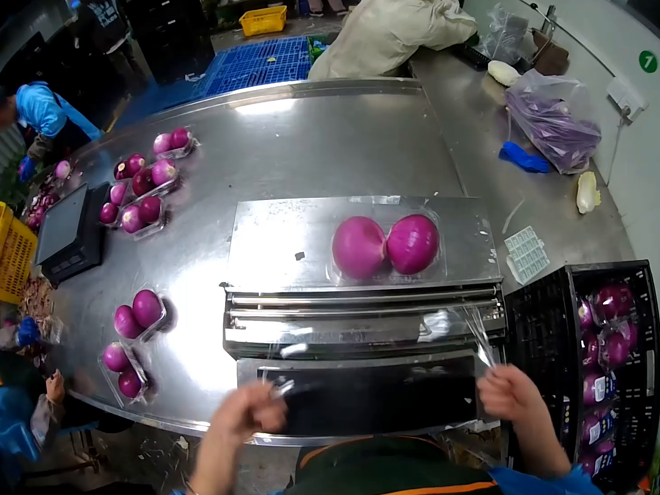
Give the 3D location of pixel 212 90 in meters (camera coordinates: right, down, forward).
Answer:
(-1.197, -1.542, 2.235)

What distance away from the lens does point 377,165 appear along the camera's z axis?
75.0 centimetres

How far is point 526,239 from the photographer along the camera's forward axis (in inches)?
22.79

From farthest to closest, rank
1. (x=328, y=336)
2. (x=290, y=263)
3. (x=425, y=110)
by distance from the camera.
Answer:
(x=425, y=110) > (x=290, y=263) > (x=328, y=336)

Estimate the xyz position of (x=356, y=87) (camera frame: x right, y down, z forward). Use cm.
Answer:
(9.2, -61.6, 93.3)

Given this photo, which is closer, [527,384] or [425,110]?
[527,384]

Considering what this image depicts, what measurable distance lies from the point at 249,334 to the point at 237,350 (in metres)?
0.040

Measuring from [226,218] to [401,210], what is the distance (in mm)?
466

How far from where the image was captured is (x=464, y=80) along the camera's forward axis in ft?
4.597

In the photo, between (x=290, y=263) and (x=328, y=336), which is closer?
(x=328, y=336)

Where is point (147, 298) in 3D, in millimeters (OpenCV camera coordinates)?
(-460, 125, 573)

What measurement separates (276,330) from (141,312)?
1.306 ft

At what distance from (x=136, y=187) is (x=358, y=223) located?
30.97 inches

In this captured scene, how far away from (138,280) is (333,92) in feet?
3.069

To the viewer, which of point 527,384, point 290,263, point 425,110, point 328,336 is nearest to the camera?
point 527,384

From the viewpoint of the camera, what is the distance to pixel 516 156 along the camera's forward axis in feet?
2.461

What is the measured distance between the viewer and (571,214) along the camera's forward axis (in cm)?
70.8

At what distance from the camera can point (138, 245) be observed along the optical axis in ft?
2.396

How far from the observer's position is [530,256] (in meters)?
0.567

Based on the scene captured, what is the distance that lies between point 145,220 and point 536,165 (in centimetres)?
129.7

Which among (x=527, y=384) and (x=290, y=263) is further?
(x=290, y=263)

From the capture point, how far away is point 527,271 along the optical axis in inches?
22.09

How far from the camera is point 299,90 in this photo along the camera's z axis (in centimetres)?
94.0
